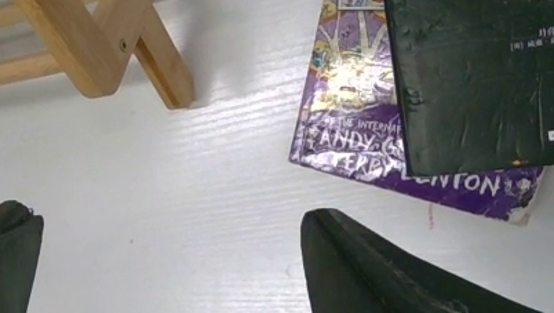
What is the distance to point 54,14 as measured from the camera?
0.26 m

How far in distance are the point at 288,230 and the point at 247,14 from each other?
14.1 centimetres

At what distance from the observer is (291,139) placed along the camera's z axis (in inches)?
15.08

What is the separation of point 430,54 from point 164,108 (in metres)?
0.18

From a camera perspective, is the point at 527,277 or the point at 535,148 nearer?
the point at 535,148

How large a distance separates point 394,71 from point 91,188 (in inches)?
9.26

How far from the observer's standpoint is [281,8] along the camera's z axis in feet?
1.24

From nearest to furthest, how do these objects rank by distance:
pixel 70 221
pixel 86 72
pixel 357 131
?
pixel 86 72, pixel 357 131, pixel 70 221

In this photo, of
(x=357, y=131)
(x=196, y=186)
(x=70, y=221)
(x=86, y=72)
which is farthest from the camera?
(x=70, y=221)

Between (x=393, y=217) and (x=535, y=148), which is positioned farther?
(x=393, y=217)

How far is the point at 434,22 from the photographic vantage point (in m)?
0.31

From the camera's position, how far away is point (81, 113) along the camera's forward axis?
0.43 m

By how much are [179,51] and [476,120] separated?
193 mm

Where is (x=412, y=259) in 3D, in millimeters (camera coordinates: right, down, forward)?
(23, 18, 108)

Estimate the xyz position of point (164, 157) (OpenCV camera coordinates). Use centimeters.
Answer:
(-7.9, 0.1, 41.0)

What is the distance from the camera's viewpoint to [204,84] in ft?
1.30

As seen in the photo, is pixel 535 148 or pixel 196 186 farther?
pixel 196 186

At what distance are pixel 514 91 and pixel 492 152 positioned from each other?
0.03m

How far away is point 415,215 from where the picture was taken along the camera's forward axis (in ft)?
1.20

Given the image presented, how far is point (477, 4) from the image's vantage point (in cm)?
30.6

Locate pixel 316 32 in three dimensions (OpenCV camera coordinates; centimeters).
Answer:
(2.3, -7.6, 37.2)

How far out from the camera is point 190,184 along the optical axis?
40.6cm

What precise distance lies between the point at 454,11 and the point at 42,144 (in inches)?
12.02
